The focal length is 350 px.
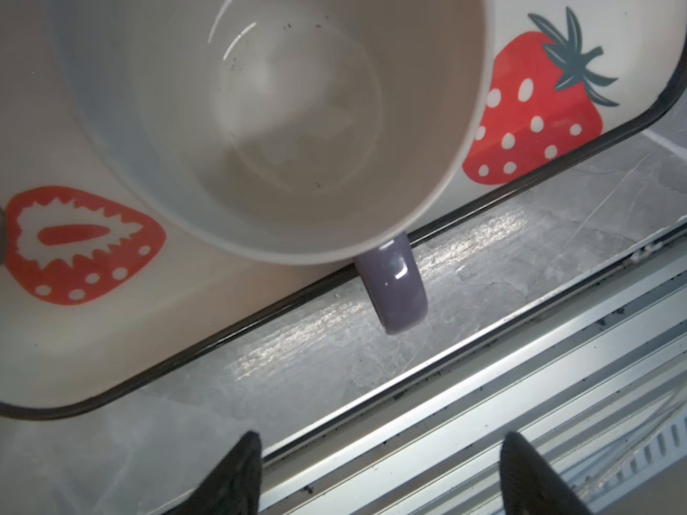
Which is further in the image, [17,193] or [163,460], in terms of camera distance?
[163,460]

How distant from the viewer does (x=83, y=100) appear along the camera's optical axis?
0.236 ft

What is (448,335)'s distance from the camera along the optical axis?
0.187m

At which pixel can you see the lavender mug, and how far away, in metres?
(272, 95), 0.148 metres

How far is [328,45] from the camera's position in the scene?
0.143 m

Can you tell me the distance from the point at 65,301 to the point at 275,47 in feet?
0.436

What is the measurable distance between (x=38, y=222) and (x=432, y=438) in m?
0.211

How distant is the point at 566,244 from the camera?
7.11 inches

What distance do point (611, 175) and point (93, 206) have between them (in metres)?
0.246

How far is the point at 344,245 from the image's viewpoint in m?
0.081

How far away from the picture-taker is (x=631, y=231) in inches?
7.16

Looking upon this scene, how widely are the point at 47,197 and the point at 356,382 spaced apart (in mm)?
153

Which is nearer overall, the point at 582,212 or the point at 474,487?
the point at 582,212

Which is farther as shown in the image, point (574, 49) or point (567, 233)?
point (567, 233)

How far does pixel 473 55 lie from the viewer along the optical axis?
0.077 metres

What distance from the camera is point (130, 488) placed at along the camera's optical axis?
0.191 m

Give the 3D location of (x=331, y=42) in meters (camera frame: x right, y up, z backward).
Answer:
(-0.004, 0.081, -0.143)

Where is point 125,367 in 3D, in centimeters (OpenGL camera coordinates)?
(-9.4, -4.5, -16.9)
